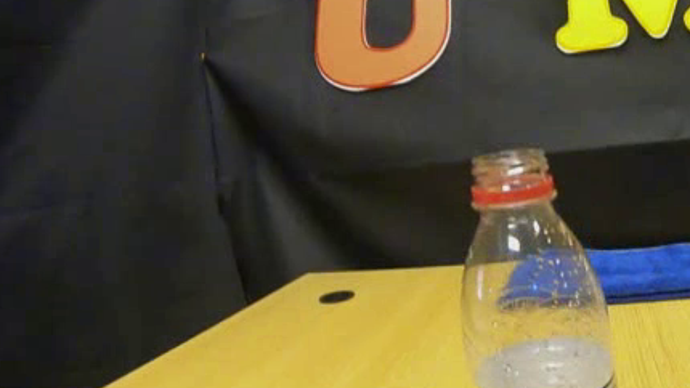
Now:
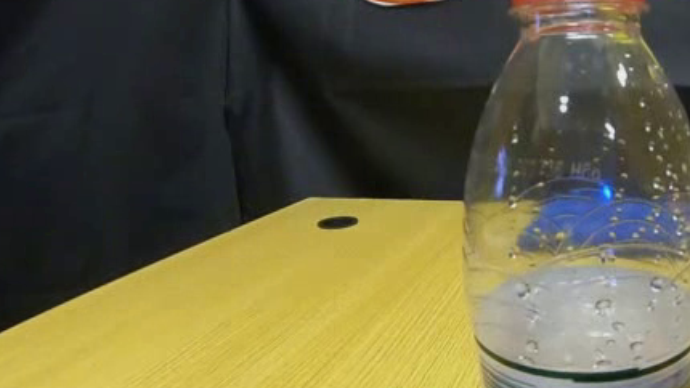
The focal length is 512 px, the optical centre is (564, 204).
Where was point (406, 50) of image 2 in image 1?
[378, 131]
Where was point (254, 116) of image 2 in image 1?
[245, 198]
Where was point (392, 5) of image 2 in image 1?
[360, 90]
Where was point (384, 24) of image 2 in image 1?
[354, 108]
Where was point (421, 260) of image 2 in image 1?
[415, 325]
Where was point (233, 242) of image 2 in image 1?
[245, 320]
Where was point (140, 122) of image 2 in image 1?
[141, 211]
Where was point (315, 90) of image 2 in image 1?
[299, 172]
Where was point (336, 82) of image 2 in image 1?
[317, 164]
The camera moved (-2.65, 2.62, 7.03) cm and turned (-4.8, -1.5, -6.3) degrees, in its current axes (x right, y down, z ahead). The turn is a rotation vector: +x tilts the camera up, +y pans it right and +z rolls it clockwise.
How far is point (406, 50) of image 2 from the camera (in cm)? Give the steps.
Match in image 1: (378, 131)
Lens distortion: too large to triangulate
Depth ~ 66.8 cm
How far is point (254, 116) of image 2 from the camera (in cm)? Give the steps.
Match in image 1: (245, 198)
Lens distortion: too large to triangulate
Depth ~ 72.2 cm
